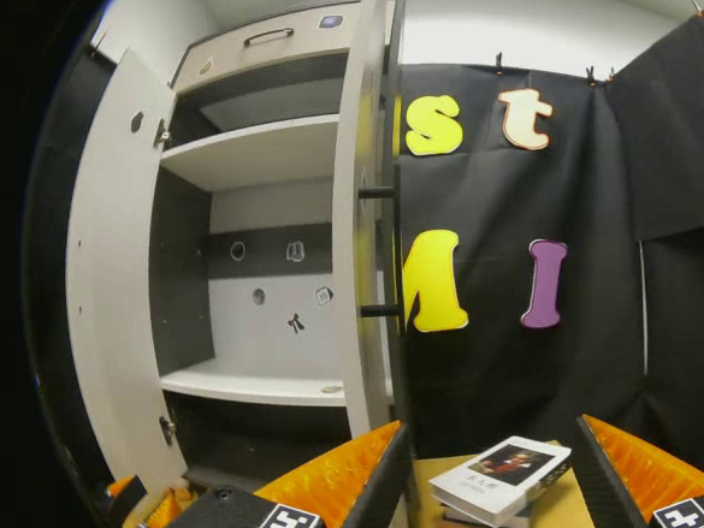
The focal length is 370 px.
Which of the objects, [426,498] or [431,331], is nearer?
[426,498]

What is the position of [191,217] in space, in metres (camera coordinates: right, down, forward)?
(-0.433, -0.144, 0.851)

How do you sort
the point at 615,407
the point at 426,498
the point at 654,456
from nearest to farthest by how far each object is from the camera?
the point at 654,456 < the point at 426,498 < the point at 615,407

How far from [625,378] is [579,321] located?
286mm

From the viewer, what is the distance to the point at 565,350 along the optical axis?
0.90m

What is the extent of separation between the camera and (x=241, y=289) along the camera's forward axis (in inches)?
35.50

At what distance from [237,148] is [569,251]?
92.9cm

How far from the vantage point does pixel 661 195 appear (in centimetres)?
73.9

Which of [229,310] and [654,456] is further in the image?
[229,310]

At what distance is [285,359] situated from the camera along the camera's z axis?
2.850ft

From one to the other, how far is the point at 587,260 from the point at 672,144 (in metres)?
0.49

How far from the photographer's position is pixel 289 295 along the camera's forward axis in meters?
0.88

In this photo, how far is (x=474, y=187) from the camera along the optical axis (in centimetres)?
96.8

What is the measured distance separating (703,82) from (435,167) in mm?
836

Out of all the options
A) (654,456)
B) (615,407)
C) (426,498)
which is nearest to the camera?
(654,456)

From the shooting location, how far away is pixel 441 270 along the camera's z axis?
0.96m

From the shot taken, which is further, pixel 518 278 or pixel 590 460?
pixel 518 278

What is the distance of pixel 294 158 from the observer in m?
0.68

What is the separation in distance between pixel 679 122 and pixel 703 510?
108.9cm

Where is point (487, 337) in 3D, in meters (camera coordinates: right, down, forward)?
(0.371, 0.231, 0.941)

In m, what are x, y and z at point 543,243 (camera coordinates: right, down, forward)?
(0.534, -0.075, 0.933)

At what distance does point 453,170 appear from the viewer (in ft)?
3.24

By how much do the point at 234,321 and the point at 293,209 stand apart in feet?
1.15
